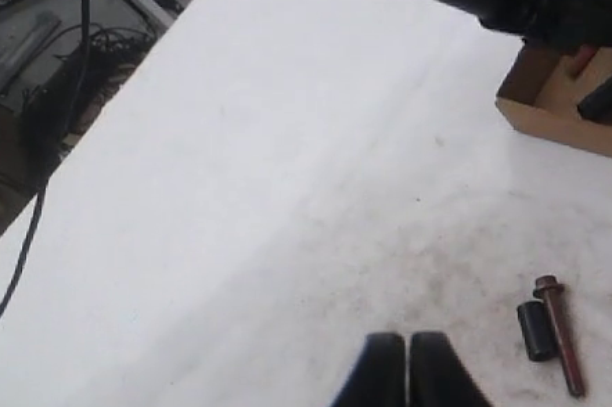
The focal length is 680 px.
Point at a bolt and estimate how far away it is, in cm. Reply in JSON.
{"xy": [549, 288], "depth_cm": 43.0}
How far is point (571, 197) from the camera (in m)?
0.47
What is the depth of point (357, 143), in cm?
59.5
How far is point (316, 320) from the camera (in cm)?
51.8
